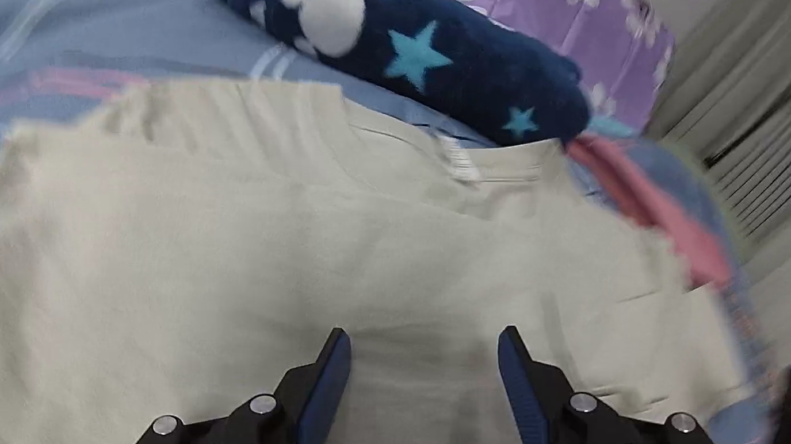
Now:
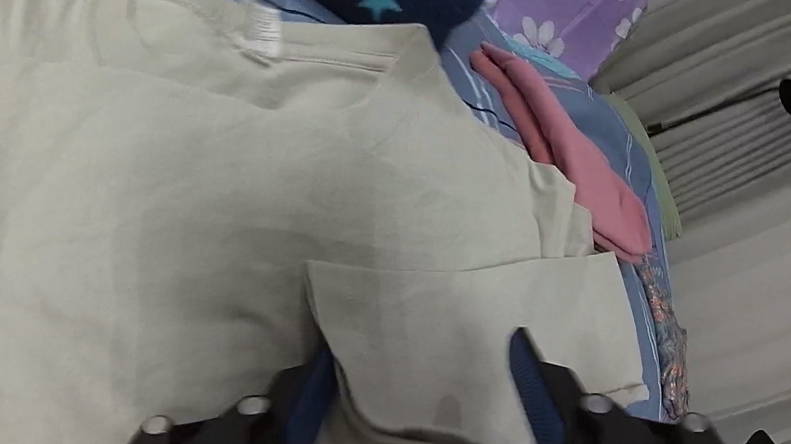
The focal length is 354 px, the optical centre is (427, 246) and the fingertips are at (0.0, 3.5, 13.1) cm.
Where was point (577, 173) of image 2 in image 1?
[669, 227]
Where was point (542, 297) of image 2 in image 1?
[664, 330]
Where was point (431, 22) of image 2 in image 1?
[563, 135]
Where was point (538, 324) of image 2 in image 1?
[665, 351]
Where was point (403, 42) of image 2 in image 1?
[544, 154]
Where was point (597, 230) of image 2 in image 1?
[691, 269]
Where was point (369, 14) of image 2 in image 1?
[513, 134]
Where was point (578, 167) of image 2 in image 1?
[670, 224]
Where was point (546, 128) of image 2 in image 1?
[639, 197]
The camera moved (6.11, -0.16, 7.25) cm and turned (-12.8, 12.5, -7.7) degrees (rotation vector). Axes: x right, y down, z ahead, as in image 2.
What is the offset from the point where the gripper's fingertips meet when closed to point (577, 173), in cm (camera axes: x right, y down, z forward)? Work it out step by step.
Match in image 1: (669, 227)
Lens distortion: too large to triangulate
Depth: about 26.5 cm
Right of the camera: about 12.2 cm
Down from the camera: about -5.9 cm
Offset = (right, down, depth) - fingertips = (12.2, -5.9, 26.5) - (0.0, 3.5, 13.1) = (12.2, -9.4, 13.4) cm
Between the fingers? no
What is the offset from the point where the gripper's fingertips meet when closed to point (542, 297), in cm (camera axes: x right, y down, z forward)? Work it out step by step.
Match in image 1: (664, 330)
Lens distortion: too large to triangulate
Depth: about 20.9 cm
Right of the camera: about 7.1 cm
Down from the camera: about 3.2 cm
Offset = (right, down, depth) - fingertips = (7.1, 3.2, 20.9) - (0.0, 3.5, 13.1) = (7.1, -0.3, 7.8) cm
Between the fingers? no
